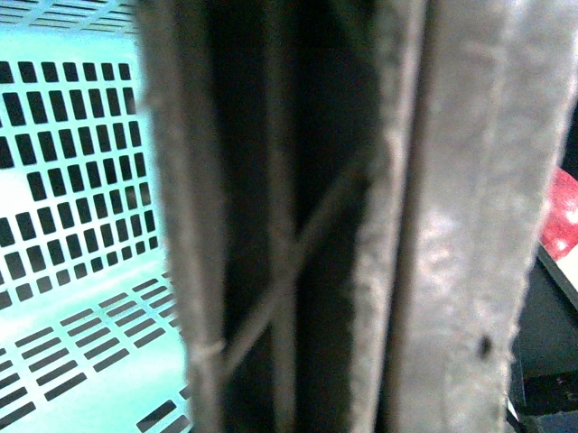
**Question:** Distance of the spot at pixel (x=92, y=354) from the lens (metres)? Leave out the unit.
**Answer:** 0.257

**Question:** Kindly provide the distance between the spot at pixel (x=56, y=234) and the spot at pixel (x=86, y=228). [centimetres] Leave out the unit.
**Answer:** 2.2

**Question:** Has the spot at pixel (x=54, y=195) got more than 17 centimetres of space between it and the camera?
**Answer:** Yes.

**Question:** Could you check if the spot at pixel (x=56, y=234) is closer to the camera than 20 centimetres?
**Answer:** No.

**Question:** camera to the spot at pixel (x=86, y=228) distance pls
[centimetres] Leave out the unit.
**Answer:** 28.8

